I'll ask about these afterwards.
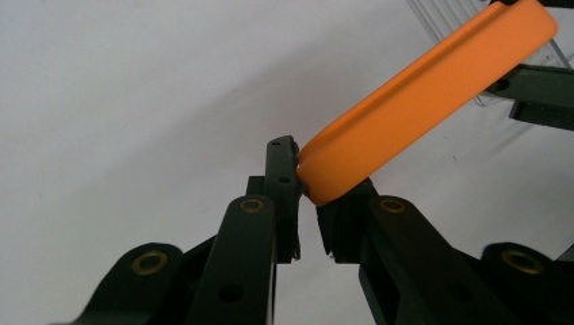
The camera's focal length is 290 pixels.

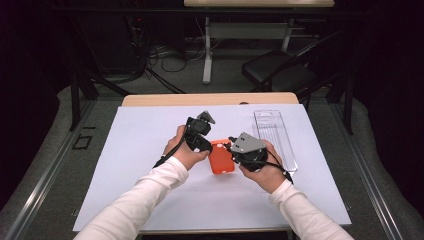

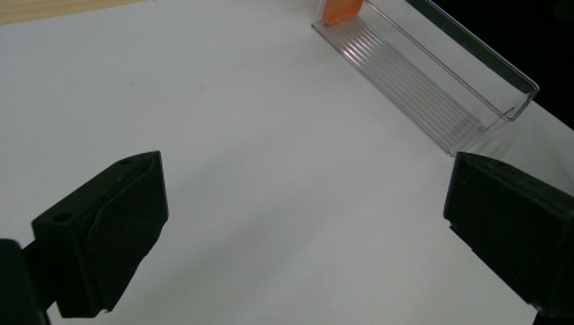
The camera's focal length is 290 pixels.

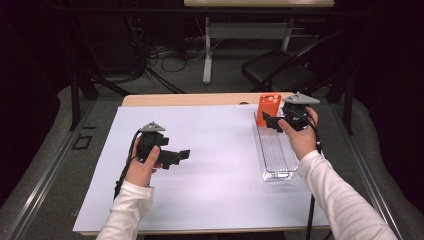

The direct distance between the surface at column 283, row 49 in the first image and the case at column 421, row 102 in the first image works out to 17 cm.
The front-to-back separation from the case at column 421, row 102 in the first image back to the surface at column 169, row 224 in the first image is 13 cm.
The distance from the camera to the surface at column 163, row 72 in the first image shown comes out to 22 cm.
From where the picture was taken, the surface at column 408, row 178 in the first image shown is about 24 cm away.
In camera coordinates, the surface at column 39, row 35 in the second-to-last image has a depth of 27 cm.
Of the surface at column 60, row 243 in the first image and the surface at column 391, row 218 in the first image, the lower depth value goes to the surface at column 391, row 218 in the first image.
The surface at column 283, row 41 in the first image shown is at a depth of 23 cm.
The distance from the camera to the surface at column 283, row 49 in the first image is 23 cm.
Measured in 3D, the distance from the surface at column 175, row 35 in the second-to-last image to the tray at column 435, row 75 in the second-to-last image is 35 cm.
